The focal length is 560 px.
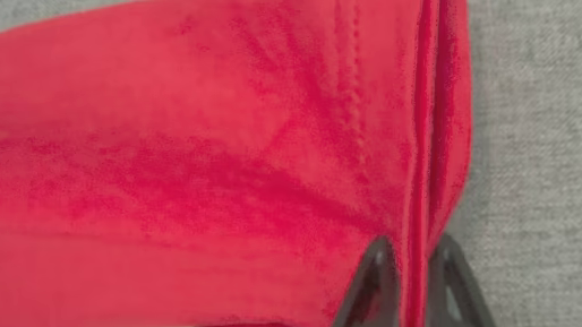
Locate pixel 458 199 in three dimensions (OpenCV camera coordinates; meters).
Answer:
(0.031, 0.007, 0.100)

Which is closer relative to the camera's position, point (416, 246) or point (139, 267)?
point (416, 246)

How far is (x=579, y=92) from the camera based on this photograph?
11.0 cm

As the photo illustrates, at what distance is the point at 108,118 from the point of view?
125 mm

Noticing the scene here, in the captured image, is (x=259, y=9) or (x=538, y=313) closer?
(x=538, y=313)

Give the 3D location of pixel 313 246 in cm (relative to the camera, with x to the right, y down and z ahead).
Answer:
(0.4, 1.6, 10.8)

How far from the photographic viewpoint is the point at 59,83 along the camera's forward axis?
5.20 inches

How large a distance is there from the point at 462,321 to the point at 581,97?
5.9 cm

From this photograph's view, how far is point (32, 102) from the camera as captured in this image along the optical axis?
13.2 cm

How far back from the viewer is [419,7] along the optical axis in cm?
10.1

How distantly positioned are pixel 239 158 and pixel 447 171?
41 millimetres

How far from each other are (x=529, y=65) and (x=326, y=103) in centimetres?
4.6

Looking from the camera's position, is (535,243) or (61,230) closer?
(535,243)

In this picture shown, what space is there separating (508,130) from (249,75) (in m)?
0.06

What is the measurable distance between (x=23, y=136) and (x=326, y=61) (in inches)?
2.74

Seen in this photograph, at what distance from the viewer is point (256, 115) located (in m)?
0.12

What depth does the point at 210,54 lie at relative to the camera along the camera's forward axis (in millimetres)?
124

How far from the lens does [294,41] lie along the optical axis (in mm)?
114

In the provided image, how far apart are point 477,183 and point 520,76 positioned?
27 mm

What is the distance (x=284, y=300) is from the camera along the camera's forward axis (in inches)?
4.07

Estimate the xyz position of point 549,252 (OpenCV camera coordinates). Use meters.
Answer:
(0.049, 0.017, 0.099)
